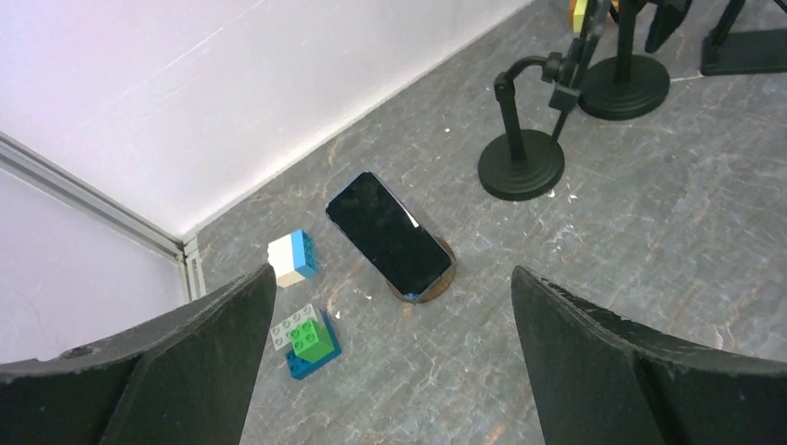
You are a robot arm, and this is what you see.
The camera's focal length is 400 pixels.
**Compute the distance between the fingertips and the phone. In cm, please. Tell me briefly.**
Around 28.4 centimeters to the phone.

